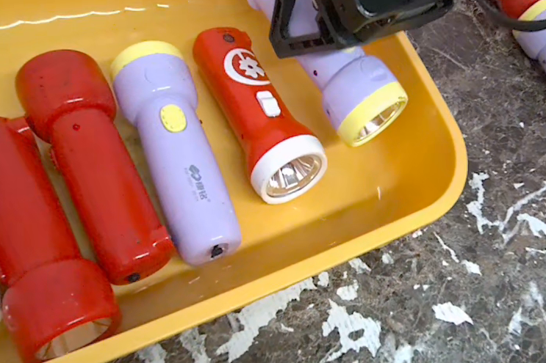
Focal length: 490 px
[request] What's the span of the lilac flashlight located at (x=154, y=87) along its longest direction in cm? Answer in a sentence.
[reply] Lengthwise, the lilac flashlight located at (x=154, y=87) comes in at around 12.3 centimetres.
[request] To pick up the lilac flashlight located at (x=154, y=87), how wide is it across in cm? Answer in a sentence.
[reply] The lilac flashlight located at (x=154, y=87) measures 3.4 centimetres across.
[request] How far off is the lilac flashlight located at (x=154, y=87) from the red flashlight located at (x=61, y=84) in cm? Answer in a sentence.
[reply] The red flashlight located at (x=61, y=84) and the lilac flashlight located at (x=154, y=87) are 4.6 centimetres apart.
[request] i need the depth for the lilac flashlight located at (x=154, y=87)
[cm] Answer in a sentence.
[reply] From where the picture was taken, the lilac flashlight located at (x=154, y=87) is about 27.7 centimetres away.
